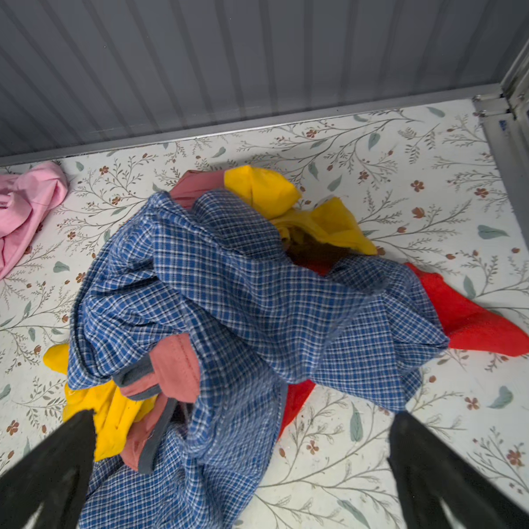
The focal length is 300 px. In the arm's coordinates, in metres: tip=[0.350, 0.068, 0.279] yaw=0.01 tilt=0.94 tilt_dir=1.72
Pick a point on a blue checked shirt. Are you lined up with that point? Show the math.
Blue checked shirt: pixel (195, 272)
Spot straight below the gripper: (278, 418)
Error right in the image ≈ -0.039 m
Error up in the image ≈ 0.078 m
Image right, in the arm's axes = (cos(yaw), sin(yaw)) = (cos(0.01), sin(0.01)) = (1.000, 0.010)
Image up, in the arm's axes = (-sin(yaw), cos(yaw)) = (-0.010, 1.000)
Move = error right · image right + error up · image up = -0.039 · (1.000, 0.010) + 0.078 · (-0.010, 1.000) = (-0.040, 0.078) m
Goal = tip + move = (0.350, 0.068) + (-0.040, 0.078) = (0.310, 0.146) m
Distance to move = √((-0.040)² + 0.078²) = 0.088 m
Lined up (within 0.02 m)? 0.088 ≥ 0.02, so no
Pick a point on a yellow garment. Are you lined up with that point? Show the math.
Yellow garment: pixel (262, 188)
Spot straight below the gripper: (278, 418)
Error right in the image ≈ 0.003 m
Error up in the image ≈ 0.160 m
Image right, in the arm's axes = (cos(yaw), sin(yaw)) = (cos(0.01), sin(0.01)) = (1.000, 0.010)
Image up, in the arm's axes = (-sin(yaw), cos(yaw)) = (-0.010, 1.000)
Move = error right · image right + error up · image up = 0.003 · (1.000, 0.010) + 0.160 · (-0.010, 1.000) = (0.001, 0.160) m
Goal = tip + move = (0.350, 0.068) + (0.001, 0.160) = (0.351, 0.228) m
Distance to move = √(0.001² + 0.160²) = 0.160 m
Lined up (within 0.02 m)? 0.160 ≥ 0.02, so no
